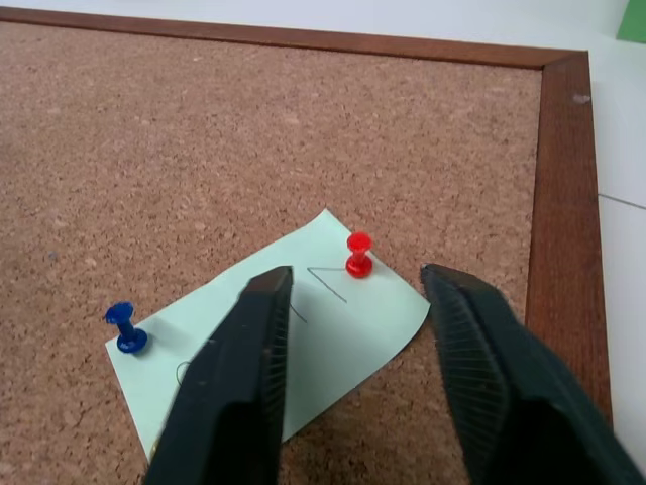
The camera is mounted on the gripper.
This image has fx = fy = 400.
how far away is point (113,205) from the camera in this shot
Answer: 14.2 cm
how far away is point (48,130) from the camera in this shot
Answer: 17.7 cm
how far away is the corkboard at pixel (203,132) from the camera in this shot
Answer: 16.6 cm
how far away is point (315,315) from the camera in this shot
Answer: 10.6 cm
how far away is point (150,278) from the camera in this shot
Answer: 12.0 cm
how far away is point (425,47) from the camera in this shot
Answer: 19.2 cm
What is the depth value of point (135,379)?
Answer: 9.9 cm
